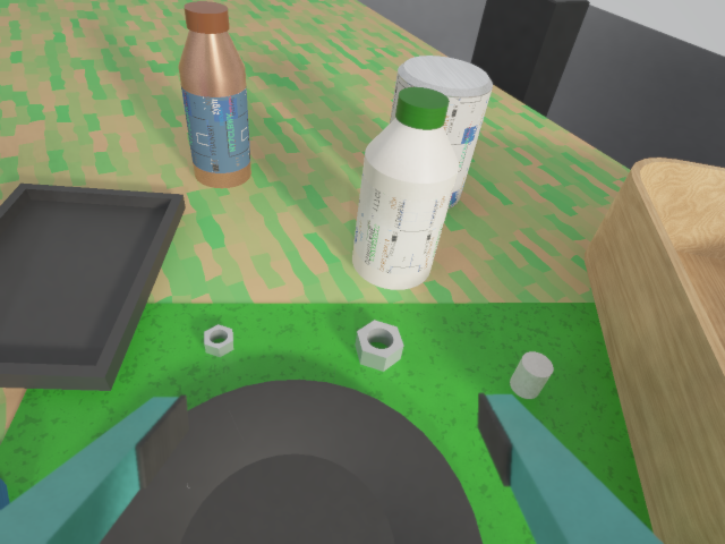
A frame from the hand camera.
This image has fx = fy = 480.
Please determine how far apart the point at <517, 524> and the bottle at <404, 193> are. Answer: 7.3 inches
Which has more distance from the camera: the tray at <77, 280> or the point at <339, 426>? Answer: the tray at <77, 280>
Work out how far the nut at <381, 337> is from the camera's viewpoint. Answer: 11.9 inches
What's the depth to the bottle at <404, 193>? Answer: 11.4 inches
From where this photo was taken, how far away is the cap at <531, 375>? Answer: 10.7 inches
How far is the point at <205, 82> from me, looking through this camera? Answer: 13.8 inches
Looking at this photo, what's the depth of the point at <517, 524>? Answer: 9.1 inches
